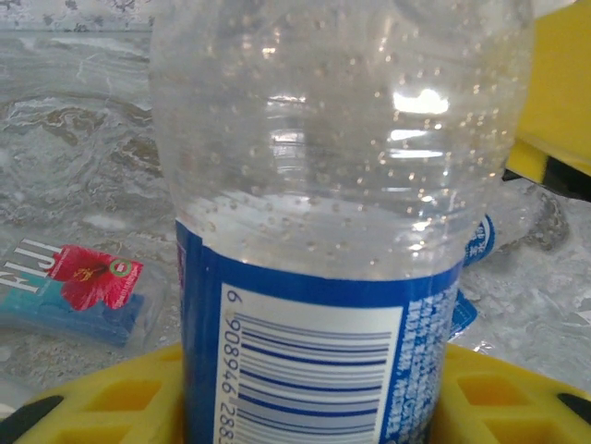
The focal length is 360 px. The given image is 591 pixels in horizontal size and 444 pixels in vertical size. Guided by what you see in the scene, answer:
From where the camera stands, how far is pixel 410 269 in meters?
0.056

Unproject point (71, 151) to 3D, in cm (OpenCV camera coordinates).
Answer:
(-20.9, -6.5, 32.9)

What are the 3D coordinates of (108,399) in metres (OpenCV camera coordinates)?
(-0.037, 0.034, 0.068)

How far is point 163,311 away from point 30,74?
0.947ft

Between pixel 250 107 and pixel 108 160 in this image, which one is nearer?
pixel 250 107

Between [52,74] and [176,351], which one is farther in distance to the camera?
[52,74]

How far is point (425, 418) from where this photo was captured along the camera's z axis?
0.062 metres

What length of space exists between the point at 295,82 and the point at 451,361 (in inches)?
2.47

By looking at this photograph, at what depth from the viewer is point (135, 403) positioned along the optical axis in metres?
0.068

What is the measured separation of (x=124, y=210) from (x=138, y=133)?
9.2cm

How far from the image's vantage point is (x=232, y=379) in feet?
0.185

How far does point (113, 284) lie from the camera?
0.226 meters

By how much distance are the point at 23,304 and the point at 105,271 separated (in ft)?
0.151

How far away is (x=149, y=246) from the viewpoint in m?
0.301

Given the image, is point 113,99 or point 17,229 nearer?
point 17,229

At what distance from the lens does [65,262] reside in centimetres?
22.6

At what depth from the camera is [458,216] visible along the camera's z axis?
6.2cm
